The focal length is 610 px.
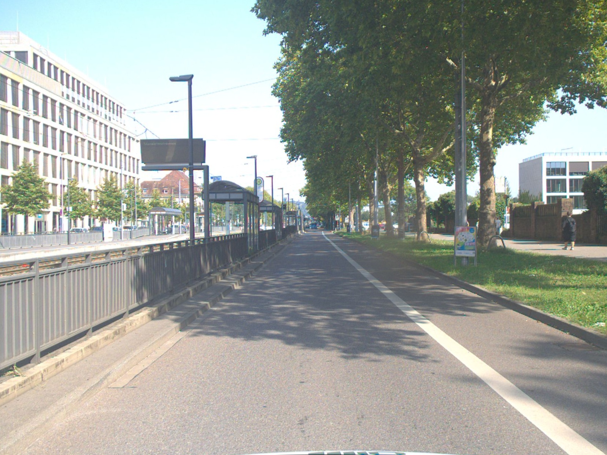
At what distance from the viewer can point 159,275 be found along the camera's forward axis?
10517mm

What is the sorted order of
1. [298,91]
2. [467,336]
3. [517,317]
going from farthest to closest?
[298,91]
[517,317]
[467,336]

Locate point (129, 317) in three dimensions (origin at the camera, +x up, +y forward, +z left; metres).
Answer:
(-1.20, 8.65, 2.43)

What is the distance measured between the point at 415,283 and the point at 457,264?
3.87m

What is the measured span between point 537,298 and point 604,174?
80.8ft

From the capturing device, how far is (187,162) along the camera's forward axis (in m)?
16.5

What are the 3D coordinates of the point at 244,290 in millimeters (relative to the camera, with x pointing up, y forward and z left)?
(-1448, 14811, 1410)

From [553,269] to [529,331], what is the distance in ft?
27.9

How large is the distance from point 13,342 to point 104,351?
5.35 ft

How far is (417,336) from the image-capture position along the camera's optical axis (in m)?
8.18

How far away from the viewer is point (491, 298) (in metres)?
11.8

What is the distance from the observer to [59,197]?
7705 centimetres

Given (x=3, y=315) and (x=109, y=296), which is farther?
(x=109, y=296)

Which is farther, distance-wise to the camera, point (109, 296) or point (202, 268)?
point (202, 268)

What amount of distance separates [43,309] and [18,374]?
28.8 inches

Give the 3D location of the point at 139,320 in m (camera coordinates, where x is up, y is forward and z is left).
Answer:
(-1.24, 8.73, 2.32)

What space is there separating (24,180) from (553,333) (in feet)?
211

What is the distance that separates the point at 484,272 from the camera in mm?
15878

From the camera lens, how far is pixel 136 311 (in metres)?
9.14

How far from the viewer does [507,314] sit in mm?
9863

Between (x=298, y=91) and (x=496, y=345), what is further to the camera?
(x=298, y=91)

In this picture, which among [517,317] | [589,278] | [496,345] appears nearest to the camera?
[496,345]

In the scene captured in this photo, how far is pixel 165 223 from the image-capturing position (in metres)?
73.4
